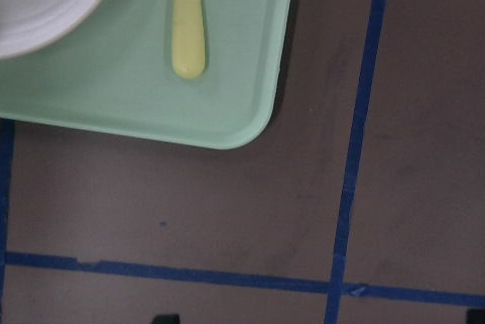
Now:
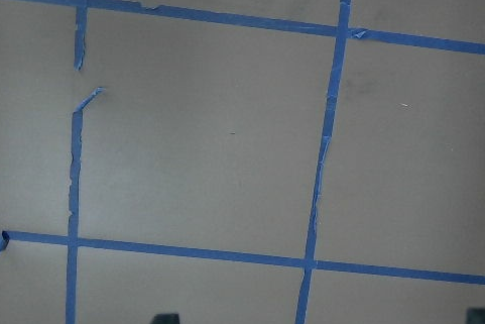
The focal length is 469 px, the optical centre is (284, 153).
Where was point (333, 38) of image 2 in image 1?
[324, 296]
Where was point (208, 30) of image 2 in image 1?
[164, 290]
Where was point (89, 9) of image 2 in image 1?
[7, 267]
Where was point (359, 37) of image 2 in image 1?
[357, 294]
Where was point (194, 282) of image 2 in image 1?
out of view
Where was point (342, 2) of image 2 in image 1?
[335, 254]
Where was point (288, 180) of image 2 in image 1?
out of view
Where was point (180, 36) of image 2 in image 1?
[128, 298]
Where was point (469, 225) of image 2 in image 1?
out of view
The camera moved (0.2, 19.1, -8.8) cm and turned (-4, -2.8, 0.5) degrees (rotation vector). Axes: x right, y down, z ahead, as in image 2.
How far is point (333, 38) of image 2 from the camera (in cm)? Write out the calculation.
In image 1: (324, 296)
Lens distortion: small
Corrected for the turn = (324, 296) rotated by (4, 2.8, -0.5) degrees = (347, 261)
Shift in y = 261 - 38 = 223 px
Pixels from centre = 261 - 153 = 108 px
Depth = (focal length * move down - pixels from centre * move ahead) / shift = (469 * 19.1 - 108 * (-8.8)) / 223 = (8957.9 - (-950.4)) / 223 = 9908.3 / 223 = 44.4 cm
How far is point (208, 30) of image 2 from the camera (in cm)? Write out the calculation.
In image 1: (164, 290)
Lens distortion: small
Corrected for the turn = (164, 290) rotated by (4, 2.8, -0.5) degrees = (191, 255)
Shift in y = 255 - 30 = 225 px
Pixels from centre = 255 - 153 = 102 px
Depth = (focal length * move down - pixels from centre * move ahead) / shift = (469 * 19.1 - 102 * (-8.8)) / 225 = (8957.9 - (-897.6)) / 225 = 9855.5 / 225 = 43.8 cm
